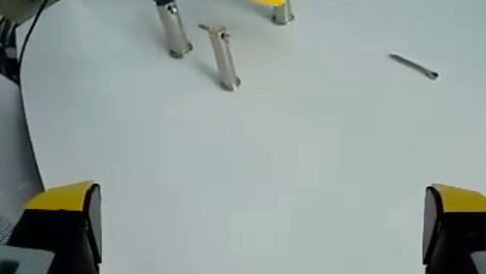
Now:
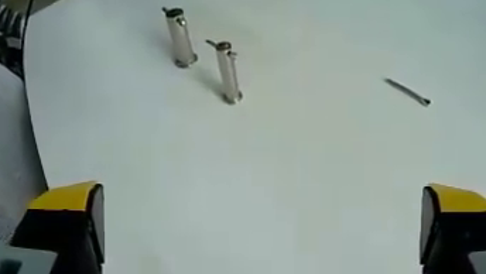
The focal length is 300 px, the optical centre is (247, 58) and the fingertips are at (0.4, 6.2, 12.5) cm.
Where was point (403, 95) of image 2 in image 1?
[408, 70]
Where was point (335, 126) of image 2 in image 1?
[339, 107]
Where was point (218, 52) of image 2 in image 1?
[212, 37]
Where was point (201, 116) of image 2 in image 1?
[198, 106]
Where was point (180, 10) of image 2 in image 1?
out of view
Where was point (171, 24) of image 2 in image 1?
[163, 13]
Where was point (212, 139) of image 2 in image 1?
[210, 128]
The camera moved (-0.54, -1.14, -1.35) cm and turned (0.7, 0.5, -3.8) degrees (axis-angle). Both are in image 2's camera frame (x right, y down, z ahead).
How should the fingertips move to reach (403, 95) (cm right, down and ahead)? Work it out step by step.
Match in image 1: (408, 70)
Lens distortion: too large to triangulate
Depth: about 26.8 cm
Right of the camera: about 15.4 cm
Down from the camera: about 3.7 cm
Offset = (right, down, depth) - fingertips = (15.4, 3.7, 26.8) - (0.4, 6.2, 12.5) = (15.0, -2.5, 14.3) cm
Is that point where the fingertips would close? no
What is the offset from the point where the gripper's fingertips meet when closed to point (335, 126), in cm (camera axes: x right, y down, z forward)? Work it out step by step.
Match in image 1: (339, 107)
Lens distortion: small
With the camera's turn undone = (339, 107) rotated by (-0.7, -0.5, 3.8) degrees = (333, 117)
Parallax in y = 117 - 126 = -9 px, too small to triangulate
Depth: about 25.1 cm
Right of the camera: about 7.7 cm
Down from the camera: about 6.0 cm
Offset = (right, down, depth) - fingertips = (7.7, 6.0, 25.1) - (0.4, 6.2, 12.5) = (7.3, -0.2, 12.6) cm
Is that point where the fingertips would close? no
